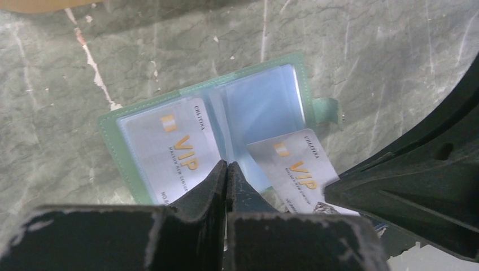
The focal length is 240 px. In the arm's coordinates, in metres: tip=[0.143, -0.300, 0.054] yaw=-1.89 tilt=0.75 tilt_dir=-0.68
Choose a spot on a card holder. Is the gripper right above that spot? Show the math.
Card holder: at (257, 95)
Spot straight below the gripper: (215, 150)
Offset right in the image ≈ 0.033 m
Offset up in the image ≈ 0.041 m
Image right, in the arm's axes = (cos(yaw), sin(yaw)) = (cos(-1.89), sin(-1.89)) = (-0.314, -0.949)
Image up, in the arm's axes = (-sin(yaw), cos(yaw)) = (0.949, -0.314)
Move = offset right × image right + offset up × image up = 0.033 × (-0.314, -0.949) + 0.041 × (0.949, -0.314) = (0.029, -0.044) m
Goal = tip + move = (0.143, -0.300) + (0.029, -0.044) = (0.172, -0.344) m
Length of the move = √(0.029² + (-0.044)²) = 0.053 m
Lined up (within 0.02 m)? 0.053 ≥ 0.02, so no
